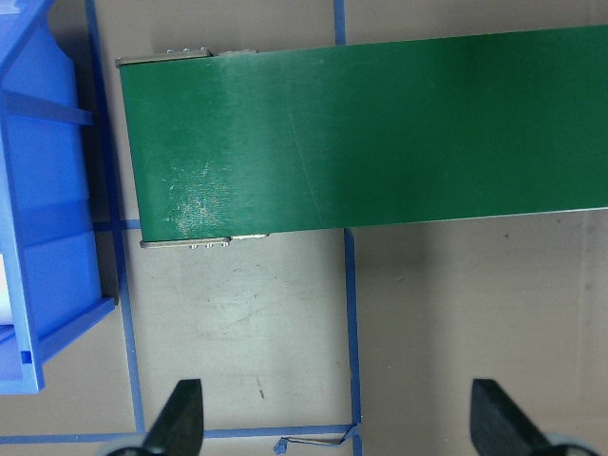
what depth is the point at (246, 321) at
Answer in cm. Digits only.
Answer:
46.9
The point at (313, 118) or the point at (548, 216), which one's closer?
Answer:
point at (313, 118)
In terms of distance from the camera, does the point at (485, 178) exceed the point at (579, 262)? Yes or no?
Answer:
no
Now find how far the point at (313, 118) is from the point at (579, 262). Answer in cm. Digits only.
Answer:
31.4
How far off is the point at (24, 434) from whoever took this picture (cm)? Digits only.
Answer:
49.5
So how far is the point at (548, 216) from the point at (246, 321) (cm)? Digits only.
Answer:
33.0
